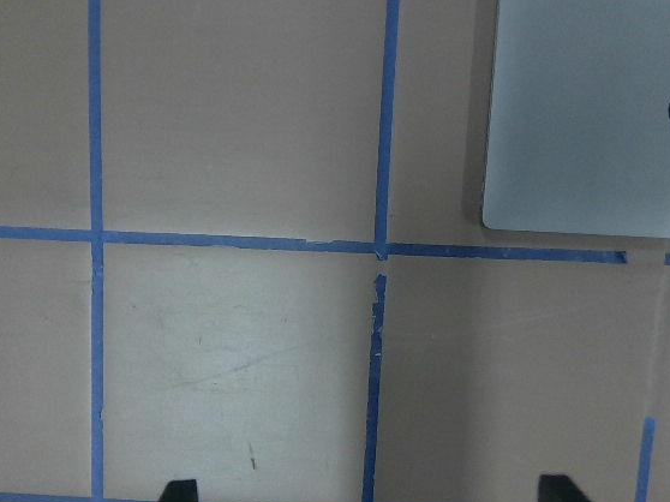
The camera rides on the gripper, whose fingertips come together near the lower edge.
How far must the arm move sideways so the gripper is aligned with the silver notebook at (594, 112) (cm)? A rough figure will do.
Close to 20 cm right.
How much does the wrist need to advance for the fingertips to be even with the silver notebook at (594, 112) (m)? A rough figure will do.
Close to 0.31 m.
